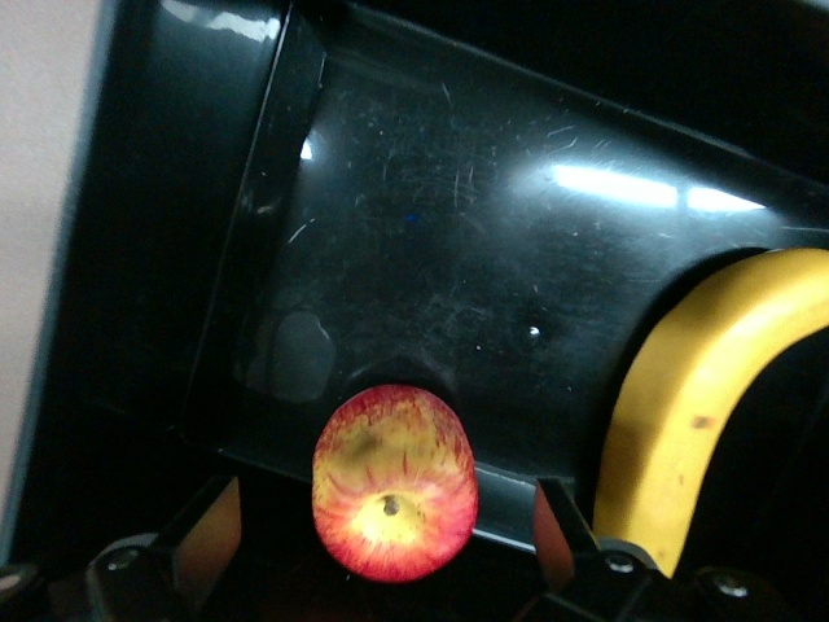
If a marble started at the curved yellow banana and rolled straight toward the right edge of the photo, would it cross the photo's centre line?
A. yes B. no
B. no
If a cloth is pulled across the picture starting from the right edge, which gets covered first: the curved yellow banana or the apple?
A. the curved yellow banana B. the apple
A. the curved yellow banana
